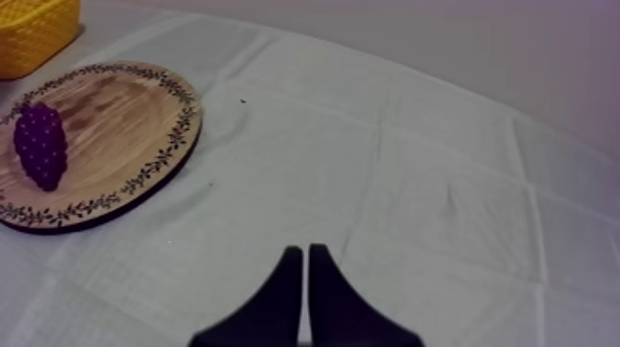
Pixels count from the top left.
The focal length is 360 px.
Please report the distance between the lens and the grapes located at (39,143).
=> Maybe 0.251 meters.
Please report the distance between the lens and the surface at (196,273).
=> Maybe 0.262 meters.
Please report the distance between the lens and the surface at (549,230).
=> Maybe 0.385 meters.
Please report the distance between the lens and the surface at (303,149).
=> Maybe 0.387 meters.
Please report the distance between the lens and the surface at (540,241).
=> Maybe 0.368 meters.
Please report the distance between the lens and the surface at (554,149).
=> Maybe 0.525 meters.
